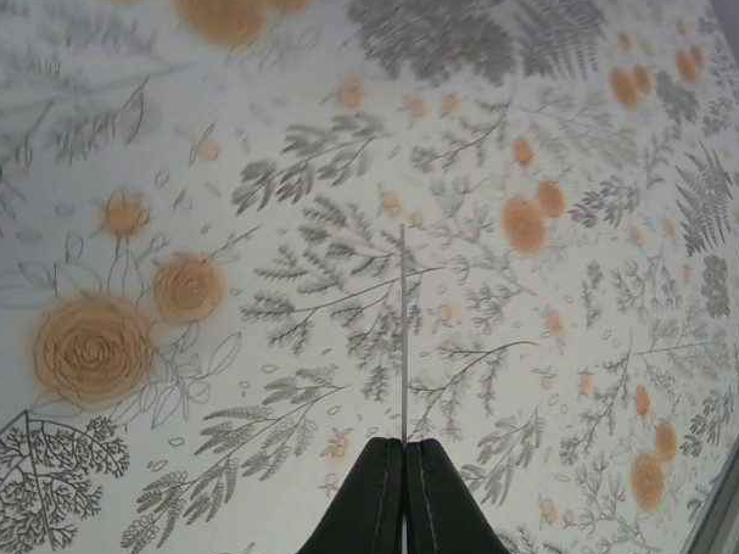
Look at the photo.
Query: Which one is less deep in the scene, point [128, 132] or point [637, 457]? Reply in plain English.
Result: Point [128, 132] sits closer.
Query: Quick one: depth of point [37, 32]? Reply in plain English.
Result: I'd estimate 21 centimeters.
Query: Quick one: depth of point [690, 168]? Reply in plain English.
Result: 50 centimeters, roughly.
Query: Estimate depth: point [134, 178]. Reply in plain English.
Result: It's about 22 centimeters away.
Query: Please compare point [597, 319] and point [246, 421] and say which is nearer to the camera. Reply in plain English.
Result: Point [246, 421] is in front.
